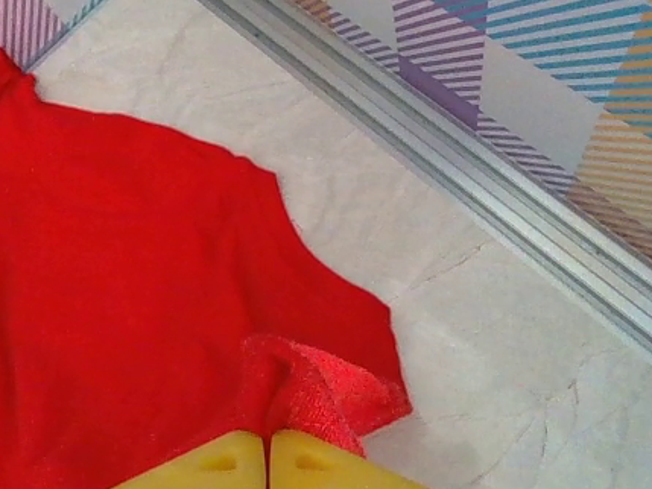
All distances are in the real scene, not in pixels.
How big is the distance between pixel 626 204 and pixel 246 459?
0.408 m

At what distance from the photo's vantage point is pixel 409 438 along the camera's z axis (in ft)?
1.296

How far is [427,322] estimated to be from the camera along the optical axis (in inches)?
16.46

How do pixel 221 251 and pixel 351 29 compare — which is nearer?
pixel 221 251

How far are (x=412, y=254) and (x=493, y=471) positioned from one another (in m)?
0.150

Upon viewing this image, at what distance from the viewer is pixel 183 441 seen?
0.413m

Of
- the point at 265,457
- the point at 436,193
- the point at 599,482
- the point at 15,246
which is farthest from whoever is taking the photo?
the point at 15,246

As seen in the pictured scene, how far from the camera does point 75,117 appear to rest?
1.756 feet

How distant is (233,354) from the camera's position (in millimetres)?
429

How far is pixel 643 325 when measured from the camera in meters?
0.404

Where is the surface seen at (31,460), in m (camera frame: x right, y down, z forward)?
(-0.217, 0.160, 0.418)

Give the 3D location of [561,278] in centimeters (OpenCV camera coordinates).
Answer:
(15.9, 2.3, 42.6)

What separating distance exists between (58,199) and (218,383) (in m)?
0.229

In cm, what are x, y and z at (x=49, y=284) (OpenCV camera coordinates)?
(-23.3, 3.4, 48.1)

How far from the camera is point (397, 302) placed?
1.400 ft

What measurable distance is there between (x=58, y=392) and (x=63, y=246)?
4.88 inches

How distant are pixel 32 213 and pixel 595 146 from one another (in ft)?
1.467

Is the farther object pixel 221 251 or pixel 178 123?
pixel 178 123

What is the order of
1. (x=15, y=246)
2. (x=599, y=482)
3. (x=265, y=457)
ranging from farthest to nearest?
(x=15, y=246) → (x=599, y=482) → (x=265, y=457)

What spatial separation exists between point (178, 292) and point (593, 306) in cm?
29.4

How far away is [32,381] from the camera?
0.452 meters

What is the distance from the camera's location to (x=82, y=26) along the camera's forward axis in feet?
1.911
